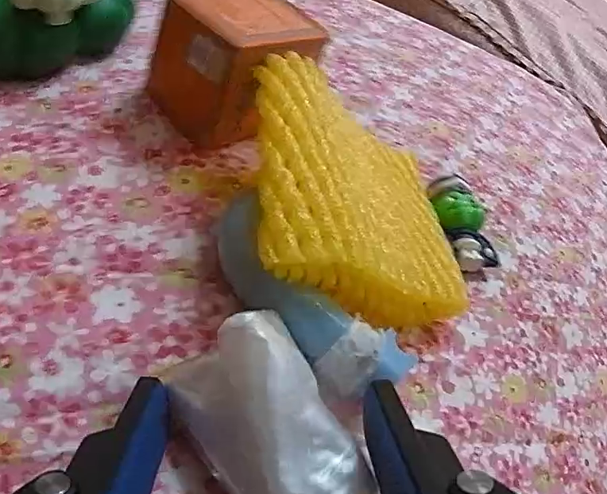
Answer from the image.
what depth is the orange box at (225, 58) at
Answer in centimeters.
Approx. 14.4 centimeters
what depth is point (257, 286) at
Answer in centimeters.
Approx. 13.2 centimeters
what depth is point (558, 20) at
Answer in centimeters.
Approx. 72.0 centimeters
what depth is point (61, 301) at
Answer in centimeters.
Approx. 12.1 centimeters
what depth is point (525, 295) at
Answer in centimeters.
Approx. 19.2 centimeters
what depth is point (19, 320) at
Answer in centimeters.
Approx. 11.4 centimeters
